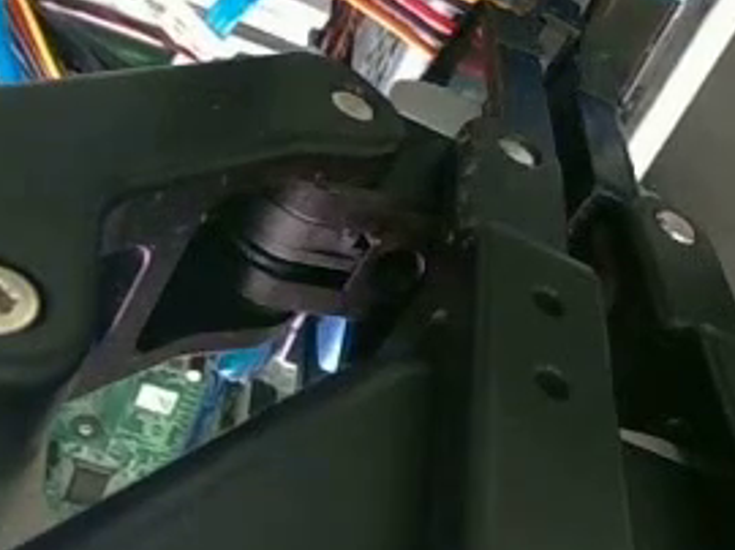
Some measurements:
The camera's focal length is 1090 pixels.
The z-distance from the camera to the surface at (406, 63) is 17 cm.
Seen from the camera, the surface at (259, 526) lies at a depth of 7 cm.
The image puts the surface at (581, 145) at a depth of 14 cm.
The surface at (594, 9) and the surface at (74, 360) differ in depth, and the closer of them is the surface at (74, 360).
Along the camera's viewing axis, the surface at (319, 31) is 30 cm out.
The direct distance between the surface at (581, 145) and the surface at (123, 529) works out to 9 cm.
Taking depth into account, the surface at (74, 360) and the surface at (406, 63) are 10 cm apart.
